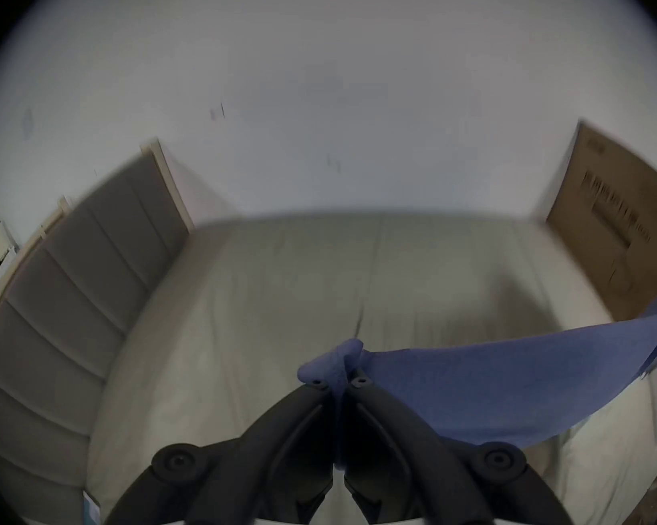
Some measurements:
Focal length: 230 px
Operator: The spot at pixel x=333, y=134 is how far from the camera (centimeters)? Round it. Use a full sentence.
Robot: In this image, the depth of the spot at pixel x=333, y=134 is roughly 59 centimeters.
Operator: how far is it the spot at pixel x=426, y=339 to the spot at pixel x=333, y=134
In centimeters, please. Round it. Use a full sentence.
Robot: A string stretched from the spot at pixel x=426, y=339 to the spot at pixel x=333, y=134 would measure 58 centimeters.
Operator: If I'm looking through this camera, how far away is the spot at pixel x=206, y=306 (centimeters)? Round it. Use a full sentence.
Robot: From the lens, the spot at pixel x=206, y=306 is about 50 centimeters away.
